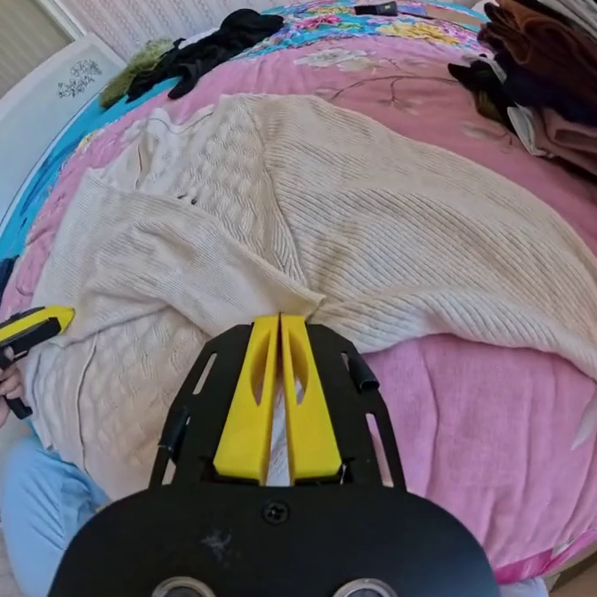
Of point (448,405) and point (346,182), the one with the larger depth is point (346,182).
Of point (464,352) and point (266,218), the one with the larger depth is point (266,218).
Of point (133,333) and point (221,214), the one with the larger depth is point (221,214).
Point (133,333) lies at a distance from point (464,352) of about 26.3cm.
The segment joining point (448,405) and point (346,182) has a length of 18.8cm.
